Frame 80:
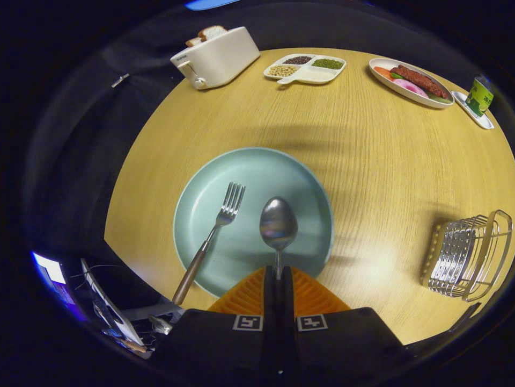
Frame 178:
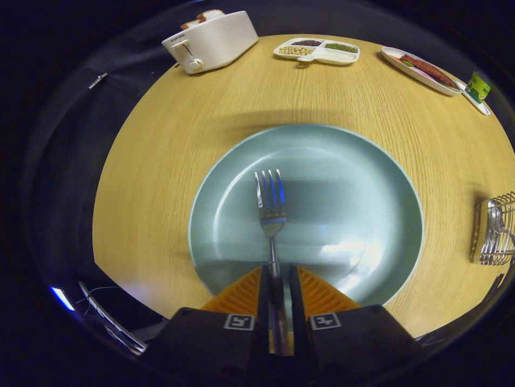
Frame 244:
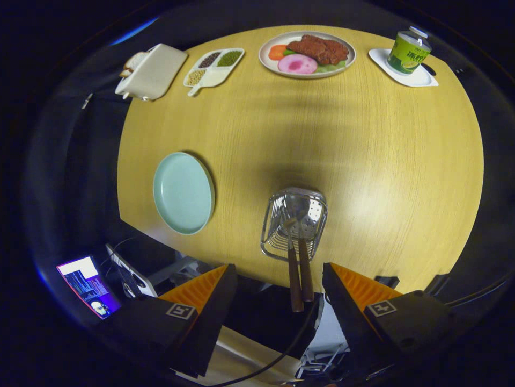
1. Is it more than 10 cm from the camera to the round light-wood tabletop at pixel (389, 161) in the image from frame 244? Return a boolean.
true
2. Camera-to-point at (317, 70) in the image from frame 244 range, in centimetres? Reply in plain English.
24.4 cm from the camera.
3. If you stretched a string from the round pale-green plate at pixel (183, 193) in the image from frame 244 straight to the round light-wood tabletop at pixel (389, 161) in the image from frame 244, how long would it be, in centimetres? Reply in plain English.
Just about 43.6 cm.
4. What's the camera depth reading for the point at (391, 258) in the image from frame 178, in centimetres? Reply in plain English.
Roughly 10.9 cm from the viewpoint.
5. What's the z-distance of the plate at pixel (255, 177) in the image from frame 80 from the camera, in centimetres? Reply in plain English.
It's about 22.3 cm away.
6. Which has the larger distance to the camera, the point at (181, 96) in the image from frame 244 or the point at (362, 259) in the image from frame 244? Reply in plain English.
Farther: the point at (181, 96) in the image from frame 244
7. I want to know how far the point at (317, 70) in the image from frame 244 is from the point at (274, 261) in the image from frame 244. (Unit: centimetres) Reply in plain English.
I get 44.9 cm.
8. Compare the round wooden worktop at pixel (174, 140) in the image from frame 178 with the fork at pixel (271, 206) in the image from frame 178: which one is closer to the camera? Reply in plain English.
The closer one is the fork.
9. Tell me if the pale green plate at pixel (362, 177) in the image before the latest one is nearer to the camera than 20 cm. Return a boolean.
true
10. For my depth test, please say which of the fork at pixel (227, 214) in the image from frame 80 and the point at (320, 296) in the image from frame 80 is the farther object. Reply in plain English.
It's the fork at pixel (227, 214) in the image from frame 80.
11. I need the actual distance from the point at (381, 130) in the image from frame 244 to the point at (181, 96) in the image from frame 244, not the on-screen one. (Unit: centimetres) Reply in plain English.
It's about 50.0 cm.
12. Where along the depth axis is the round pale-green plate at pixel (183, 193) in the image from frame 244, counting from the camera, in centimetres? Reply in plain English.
40.0 cm or so.
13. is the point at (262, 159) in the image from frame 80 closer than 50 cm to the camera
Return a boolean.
true
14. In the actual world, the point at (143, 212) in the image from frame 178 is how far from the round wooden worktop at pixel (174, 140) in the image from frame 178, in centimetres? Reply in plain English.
Roughly 12.5 cm in a straight line.
